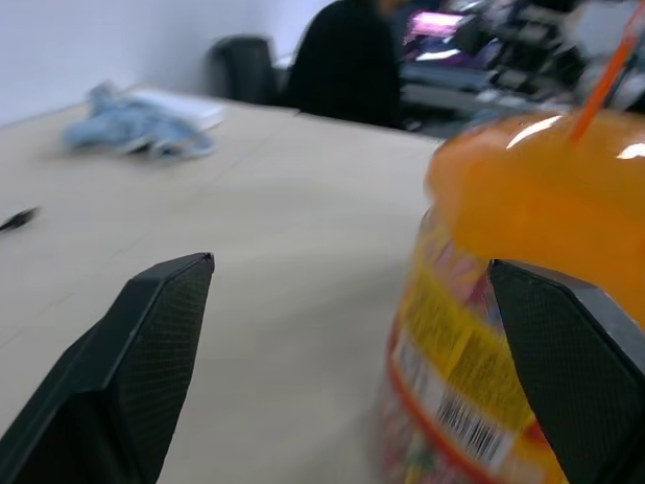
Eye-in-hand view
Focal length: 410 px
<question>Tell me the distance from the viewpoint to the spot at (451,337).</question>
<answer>Approximately 15.0 cm</answer>
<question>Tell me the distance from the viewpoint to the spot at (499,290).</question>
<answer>Approximately 9.9 cm</answer>
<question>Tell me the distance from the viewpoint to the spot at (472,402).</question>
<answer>Approximately 14.7 cm</answer>
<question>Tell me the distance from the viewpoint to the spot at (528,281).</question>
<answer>Approximately 8.5 cm</answer>
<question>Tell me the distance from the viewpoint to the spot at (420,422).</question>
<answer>Approximately 17.4 cm</answer>
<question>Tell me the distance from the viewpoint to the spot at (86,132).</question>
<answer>Approximately 55.5 cm</answer>
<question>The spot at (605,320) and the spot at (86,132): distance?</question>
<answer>Approximately 63.3 cm</answer>
